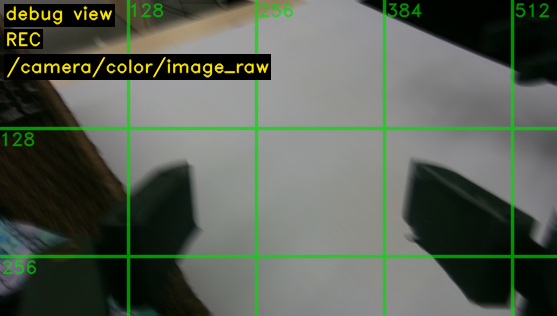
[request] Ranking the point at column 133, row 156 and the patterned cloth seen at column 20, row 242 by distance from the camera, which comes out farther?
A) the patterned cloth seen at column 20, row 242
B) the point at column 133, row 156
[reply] B
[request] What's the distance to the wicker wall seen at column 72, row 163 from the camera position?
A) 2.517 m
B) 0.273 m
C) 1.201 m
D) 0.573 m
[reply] B
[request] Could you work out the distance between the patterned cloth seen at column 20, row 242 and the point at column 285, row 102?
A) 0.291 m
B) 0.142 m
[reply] A
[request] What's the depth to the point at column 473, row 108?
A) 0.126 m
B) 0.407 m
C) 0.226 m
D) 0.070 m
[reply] B
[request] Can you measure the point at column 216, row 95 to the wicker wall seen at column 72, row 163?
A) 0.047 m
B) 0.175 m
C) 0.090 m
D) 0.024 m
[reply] B
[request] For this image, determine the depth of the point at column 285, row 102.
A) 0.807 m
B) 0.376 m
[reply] B
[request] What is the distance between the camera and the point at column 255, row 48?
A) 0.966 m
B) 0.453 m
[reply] B
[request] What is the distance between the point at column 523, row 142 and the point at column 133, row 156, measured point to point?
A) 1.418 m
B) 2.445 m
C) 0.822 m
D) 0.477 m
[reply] D
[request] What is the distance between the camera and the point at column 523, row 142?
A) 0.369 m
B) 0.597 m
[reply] A
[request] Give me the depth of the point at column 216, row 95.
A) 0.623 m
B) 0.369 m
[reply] B
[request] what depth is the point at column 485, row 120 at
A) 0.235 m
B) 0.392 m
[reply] B
